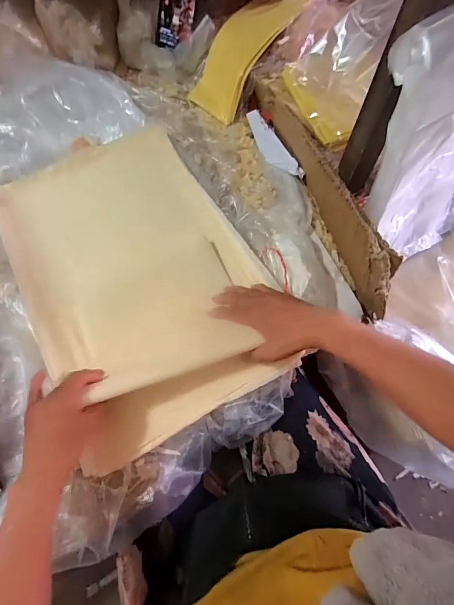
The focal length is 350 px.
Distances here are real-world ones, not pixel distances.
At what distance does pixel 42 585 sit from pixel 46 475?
9.0 centimetres

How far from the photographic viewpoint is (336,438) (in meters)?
0.493

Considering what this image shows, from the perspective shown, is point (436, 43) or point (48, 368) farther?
point (48, 368)

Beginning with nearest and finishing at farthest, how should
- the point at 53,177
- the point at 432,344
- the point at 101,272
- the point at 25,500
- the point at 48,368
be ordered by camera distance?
the point at 25,500 → the point at 48,368 → the point at 101,272 → the point at 53,177 → the point at 432,344

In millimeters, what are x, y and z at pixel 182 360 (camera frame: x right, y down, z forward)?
(-63, 81, 492)

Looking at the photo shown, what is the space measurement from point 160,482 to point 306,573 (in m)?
0.197

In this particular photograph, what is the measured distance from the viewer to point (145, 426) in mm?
459

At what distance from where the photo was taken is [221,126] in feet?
2.253

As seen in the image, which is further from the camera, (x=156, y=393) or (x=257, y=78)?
(x=257, y=78)

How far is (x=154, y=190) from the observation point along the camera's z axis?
601 mm

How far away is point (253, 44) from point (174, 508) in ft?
2.660

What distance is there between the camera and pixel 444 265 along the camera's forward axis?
76.5cm

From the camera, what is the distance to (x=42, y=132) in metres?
0.611

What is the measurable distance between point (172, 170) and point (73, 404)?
0.412 metres

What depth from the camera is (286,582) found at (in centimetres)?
31.9

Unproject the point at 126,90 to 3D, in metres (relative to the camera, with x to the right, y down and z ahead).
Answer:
(-0.192, -0.404, 0.653)

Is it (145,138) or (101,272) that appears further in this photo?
(145,138)

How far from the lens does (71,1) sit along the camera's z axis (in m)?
0.675

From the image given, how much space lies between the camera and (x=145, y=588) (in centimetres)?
42.7

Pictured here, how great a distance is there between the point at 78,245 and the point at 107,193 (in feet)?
0.369

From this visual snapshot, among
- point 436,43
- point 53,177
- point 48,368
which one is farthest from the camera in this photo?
point 53,177

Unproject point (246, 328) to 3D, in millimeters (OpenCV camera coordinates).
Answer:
(28, 37, 499)

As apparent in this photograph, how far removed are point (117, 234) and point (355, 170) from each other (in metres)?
0.384
